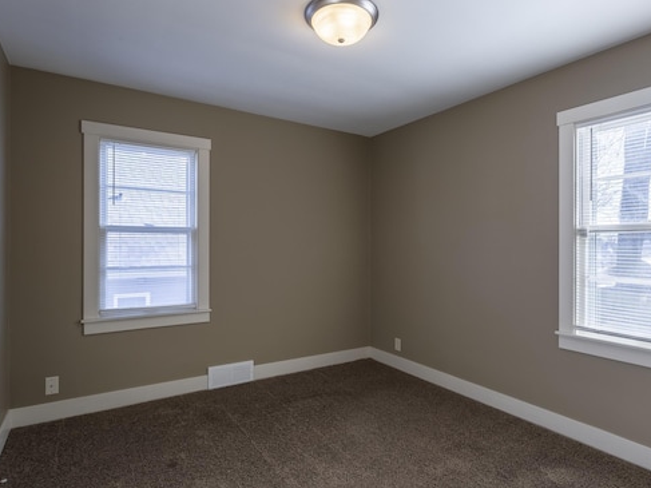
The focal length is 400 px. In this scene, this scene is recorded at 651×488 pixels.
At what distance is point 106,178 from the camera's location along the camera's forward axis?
3.28m

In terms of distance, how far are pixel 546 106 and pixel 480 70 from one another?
1.79 ft

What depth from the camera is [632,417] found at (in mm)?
2440

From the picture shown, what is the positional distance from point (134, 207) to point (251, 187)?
1.06 meters

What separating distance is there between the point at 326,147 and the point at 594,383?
126 inches

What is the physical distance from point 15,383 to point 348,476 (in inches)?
97.5

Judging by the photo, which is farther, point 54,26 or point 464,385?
point 464,385

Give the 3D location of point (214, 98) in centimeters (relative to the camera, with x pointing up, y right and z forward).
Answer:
(127, -97, 358)

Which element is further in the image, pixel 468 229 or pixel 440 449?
pixel 468 229

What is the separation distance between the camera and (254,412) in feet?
10.5

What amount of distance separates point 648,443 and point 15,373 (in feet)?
13.9

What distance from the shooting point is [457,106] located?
3654 millimetres

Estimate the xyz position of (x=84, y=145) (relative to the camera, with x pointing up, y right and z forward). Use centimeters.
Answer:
(76, -186, 318)

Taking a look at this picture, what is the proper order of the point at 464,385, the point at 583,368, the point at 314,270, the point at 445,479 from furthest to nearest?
1. the point at 314,270
2. the point at 464,385
3. the point at 583,368
4. the point at 445,479

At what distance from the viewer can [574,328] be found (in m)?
2.75

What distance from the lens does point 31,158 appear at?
301cm

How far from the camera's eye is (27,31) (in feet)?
8.26

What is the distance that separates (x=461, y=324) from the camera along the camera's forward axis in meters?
3.59

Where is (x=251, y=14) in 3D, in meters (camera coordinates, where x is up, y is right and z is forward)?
(1.28, -0.41, 2.28)

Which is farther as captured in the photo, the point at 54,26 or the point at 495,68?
the point at 495,68

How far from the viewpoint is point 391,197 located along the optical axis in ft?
14.6

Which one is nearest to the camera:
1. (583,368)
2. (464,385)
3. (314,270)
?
(583,368)

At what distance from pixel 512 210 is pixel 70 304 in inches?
138
